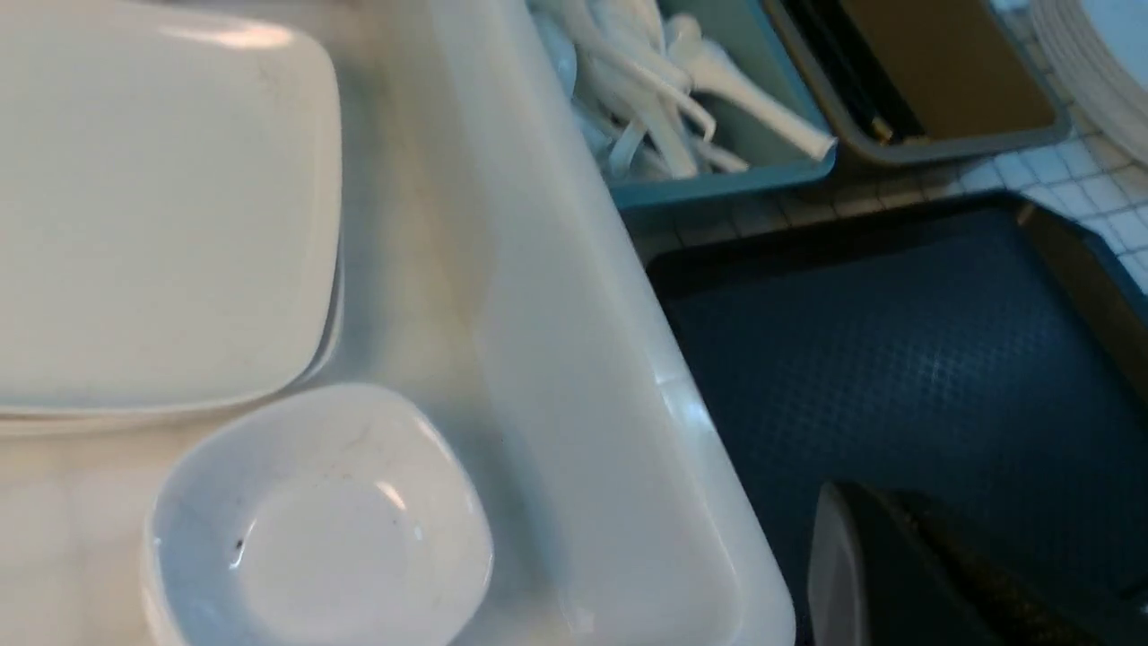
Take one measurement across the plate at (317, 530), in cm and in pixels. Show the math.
True size ≈ 13.2 cm
Edges: (149, 515), (484, 515)
Size in pixels = 484 - 149 = 335 px
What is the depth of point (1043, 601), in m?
0.084
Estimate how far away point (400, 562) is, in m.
0.360
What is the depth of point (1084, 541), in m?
0.525
